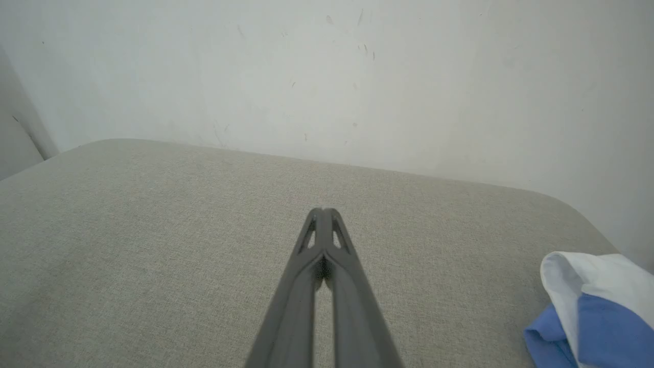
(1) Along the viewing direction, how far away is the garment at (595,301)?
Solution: Around 185 mm.
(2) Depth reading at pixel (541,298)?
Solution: Pixel (541,298) sits about 261 mm away.
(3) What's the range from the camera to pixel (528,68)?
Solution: 482 mm or so.
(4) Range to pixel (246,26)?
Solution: 549 mm from the camera.
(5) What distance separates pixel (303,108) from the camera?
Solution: Roughly 629 mm from the viewpoint.
